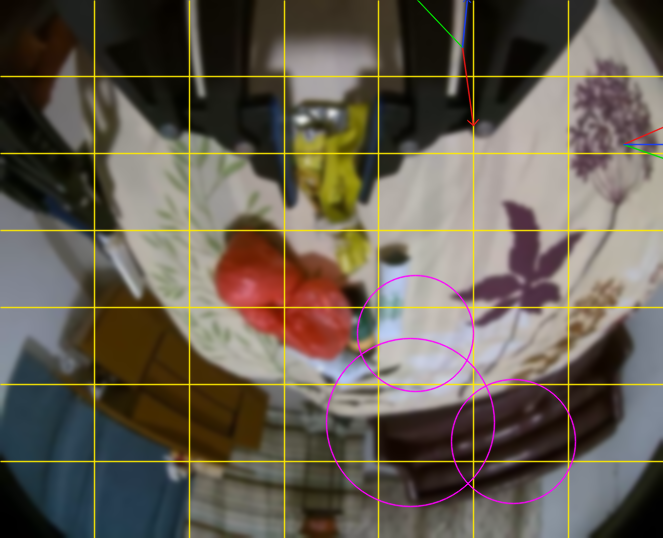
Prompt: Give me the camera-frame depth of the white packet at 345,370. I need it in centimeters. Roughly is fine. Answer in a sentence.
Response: The white packet at 345,370 is at a depth of 21 centimeters.

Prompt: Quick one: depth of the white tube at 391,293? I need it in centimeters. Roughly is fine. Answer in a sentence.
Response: The distance from the camera to the white tube at 391,293 is 16 centimeters.

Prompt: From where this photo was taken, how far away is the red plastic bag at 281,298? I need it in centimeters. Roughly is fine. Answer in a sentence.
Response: Seen from the camera, the red plastic bag at 281,298 lies at a depth of 15 centimeters.

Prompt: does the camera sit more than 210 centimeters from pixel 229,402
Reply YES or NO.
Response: NO

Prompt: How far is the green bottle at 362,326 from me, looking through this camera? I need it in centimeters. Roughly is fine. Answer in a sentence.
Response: The range from the camera to the green bottle at 362,326 is 17 centimeters.

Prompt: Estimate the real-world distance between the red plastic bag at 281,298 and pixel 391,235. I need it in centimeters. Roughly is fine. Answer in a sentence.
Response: The direct distance between the red plastic bag at 281,298 and pixel 391,235 works out to 7 centimeters.

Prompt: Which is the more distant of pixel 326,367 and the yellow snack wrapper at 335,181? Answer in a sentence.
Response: Of pixel 326,367 and the yellow snack wrapper at 335,181, the one with the larger depth is pixel 326,367.

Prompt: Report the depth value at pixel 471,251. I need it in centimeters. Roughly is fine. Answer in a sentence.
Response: As far as I can tell, pixel 471,251 is 15 centimeters from the camera.

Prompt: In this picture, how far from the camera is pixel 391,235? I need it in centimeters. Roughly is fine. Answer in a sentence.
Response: Pixel 391,235 lies at roughly 15 centimeters from the camera.

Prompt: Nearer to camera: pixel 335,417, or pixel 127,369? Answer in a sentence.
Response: Between pixel 335,417 and pixel 127,369, the one that comes first in depth is pixel 127,369.

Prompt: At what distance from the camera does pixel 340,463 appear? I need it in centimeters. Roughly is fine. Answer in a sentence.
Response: From where the picture was taken, pixel 340,463 is about 154 centimeters away.

